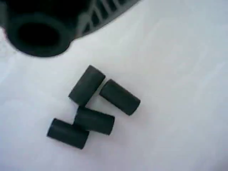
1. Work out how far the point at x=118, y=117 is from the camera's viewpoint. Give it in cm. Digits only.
31.9
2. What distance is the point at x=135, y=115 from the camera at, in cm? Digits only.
32.4
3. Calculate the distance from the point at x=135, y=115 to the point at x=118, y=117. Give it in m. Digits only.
0.036
